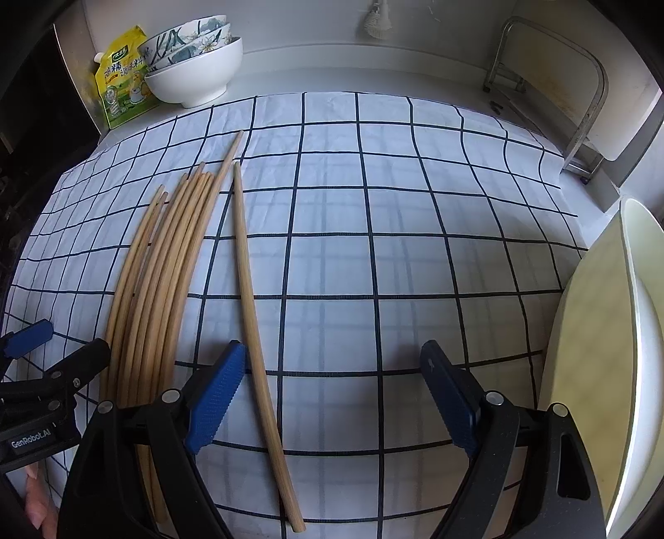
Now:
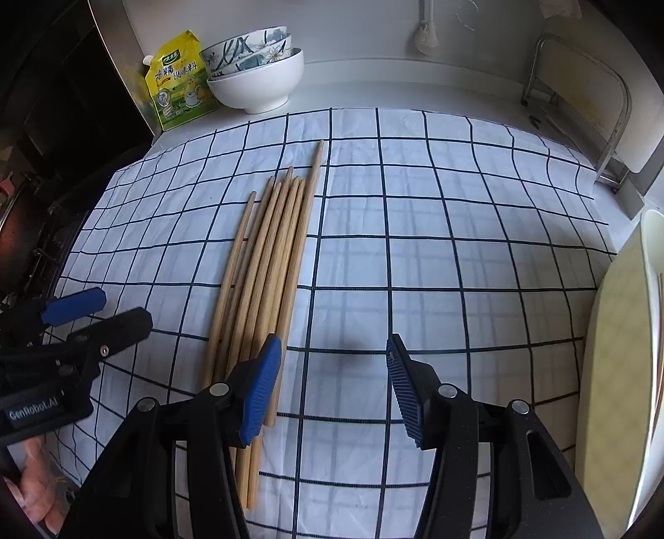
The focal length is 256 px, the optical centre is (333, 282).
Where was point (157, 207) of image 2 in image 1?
[88, 211]
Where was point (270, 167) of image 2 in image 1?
[187, 163]
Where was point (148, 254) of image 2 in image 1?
[75, 262]
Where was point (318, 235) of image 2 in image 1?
[216, 237]
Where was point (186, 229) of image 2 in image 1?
[105, 235]
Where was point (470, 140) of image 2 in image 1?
[410, 122]
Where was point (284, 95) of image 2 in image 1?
[222, 86]
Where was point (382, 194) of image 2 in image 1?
[293, 185]
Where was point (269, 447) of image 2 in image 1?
hidden
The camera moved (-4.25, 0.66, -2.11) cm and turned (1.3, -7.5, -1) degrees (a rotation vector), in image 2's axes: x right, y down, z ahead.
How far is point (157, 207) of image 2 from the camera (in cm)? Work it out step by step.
In image 1: (88, 211)
Lens distortion: too large to triangulate
Estimated depth ≈ 22.4 cm
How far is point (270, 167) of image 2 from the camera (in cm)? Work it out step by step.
In image 1: (187, 163)
Lens distortion: too large to triangulate
Estimated depth ≈ 21.8 cm
